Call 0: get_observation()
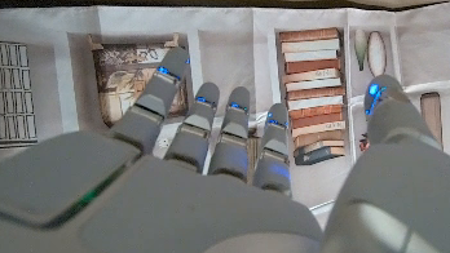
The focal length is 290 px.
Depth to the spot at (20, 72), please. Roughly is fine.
About 18 inches.
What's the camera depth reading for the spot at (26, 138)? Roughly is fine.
About 18 inches.
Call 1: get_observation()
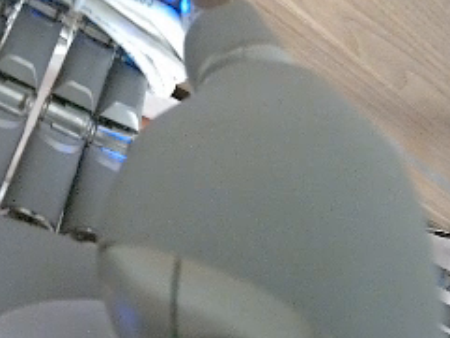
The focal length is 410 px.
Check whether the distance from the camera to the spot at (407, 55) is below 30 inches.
Yes.
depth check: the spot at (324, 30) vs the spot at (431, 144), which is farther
The spot at (431, 144).
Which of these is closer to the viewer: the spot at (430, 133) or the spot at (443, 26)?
The spot at (443, 26).
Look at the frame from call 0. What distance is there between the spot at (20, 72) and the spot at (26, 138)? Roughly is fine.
About 3 inches.
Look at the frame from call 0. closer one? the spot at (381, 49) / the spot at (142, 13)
The spot at (142, 13).
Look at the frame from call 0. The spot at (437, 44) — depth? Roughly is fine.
About 25 inches.
